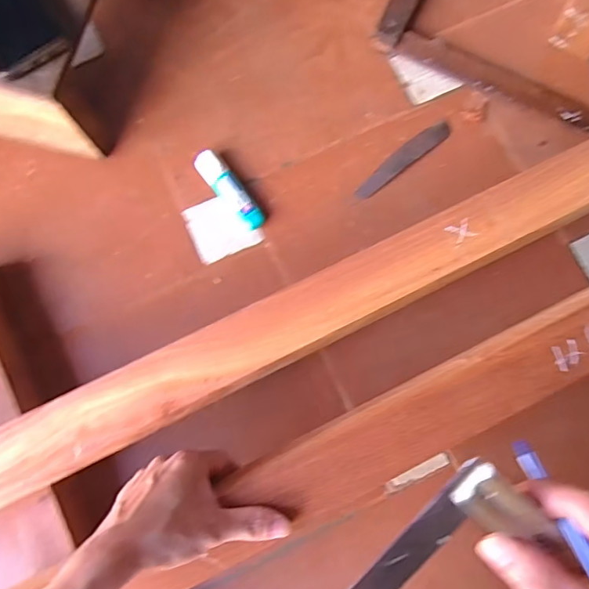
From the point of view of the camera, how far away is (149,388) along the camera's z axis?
41.9 centimetres

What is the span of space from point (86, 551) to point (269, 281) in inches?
12.27

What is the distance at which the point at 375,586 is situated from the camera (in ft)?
0.865

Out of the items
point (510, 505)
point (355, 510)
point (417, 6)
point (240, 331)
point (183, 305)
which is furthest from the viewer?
point (417, 6)

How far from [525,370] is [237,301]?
0.988 ft

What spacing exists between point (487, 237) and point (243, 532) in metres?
0.323

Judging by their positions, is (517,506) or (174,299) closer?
(517,506)

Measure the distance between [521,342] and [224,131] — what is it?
0.406 metres

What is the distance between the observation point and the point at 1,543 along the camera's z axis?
494mm

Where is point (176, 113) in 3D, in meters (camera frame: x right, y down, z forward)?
(-0.137, -0.212, 0.606)

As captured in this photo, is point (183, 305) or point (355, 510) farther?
point (183, 305)

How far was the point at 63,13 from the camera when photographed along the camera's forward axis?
0.503 meters

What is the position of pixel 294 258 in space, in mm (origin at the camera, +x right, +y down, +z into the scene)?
(2, -39, 552)

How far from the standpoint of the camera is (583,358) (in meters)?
0.400

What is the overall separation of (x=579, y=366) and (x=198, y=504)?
33.3 centimetres

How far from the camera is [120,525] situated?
0.341m

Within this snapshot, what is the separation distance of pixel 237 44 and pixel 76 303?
1.200 feet

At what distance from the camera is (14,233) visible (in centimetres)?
56.9

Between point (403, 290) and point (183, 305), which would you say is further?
point (183, 305)

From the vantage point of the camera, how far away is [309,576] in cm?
47.6

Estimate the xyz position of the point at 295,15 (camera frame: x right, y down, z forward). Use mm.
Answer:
(4, -342, 630)

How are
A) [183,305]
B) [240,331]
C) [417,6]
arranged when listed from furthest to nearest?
[417,6], [183,305], [240,331]

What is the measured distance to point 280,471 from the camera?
38.8 centimetres
